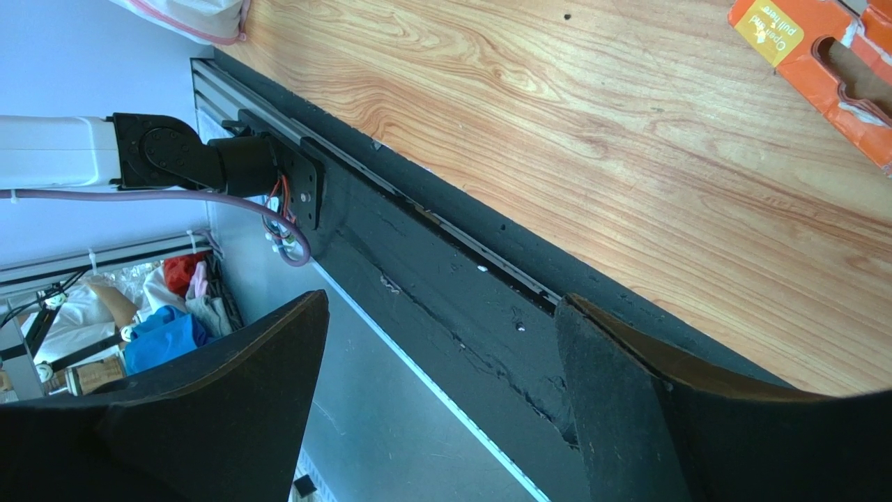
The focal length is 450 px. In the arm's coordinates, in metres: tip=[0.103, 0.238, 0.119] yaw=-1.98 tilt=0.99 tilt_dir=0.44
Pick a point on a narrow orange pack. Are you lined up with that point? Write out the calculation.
Narrow orange pack: at (825, 46)
Where the gripper would land if lowered straight down: (610, 240)
Offset right in the picture: about 0.069 m
Offset up in the picture: about 0.079 m
Picture right, in the arm's axes = (cos(yaw), sin(yaw)) = (cos(-1.98), sin(-1.98)) = (-0.398, -0.917)
Picture up, in the arm's axes = (-sin(yaw), cos(yaw)) = (0.917, -0.398)
Move = offset right * picture right + offset up * picture up = 0.069 * (-0.398, -0.917) + 0.079 * (0.917, -0.398) = (0.045, -0.095) m
New position = tip + move = (0.103, 0.238) + (0.045, -0.095) = (0.148, 0.143) m
Length of the move = sqrt(0.045^2 + (-0.095)^2) = 0.105 m
Lined up (within 0.02 m)? 0.105 >= 0.02, so no
